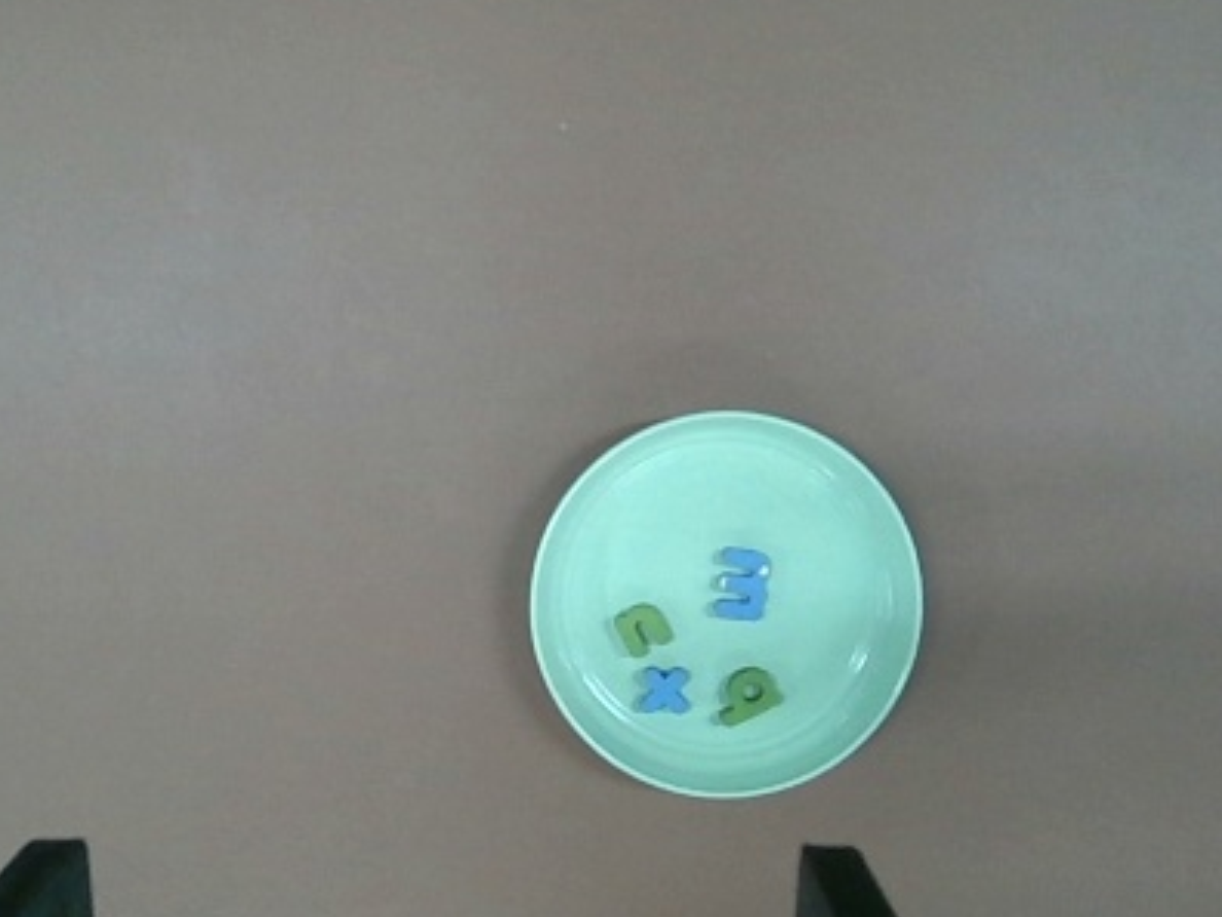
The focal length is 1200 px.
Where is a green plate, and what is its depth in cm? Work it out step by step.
Position in the image: (726, 588)
Opposite edges: (532, 603), (921, 603)
Size in the image = 921 - 532 = 389 px
Real size ≈ 19.9 cm
Distance = focal length · real size / size in the image = 1200 · 19.9 / 389 = 61.4 cm
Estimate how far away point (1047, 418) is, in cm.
62.8
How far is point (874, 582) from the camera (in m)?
0.62
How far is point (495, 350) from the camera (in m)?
0.63
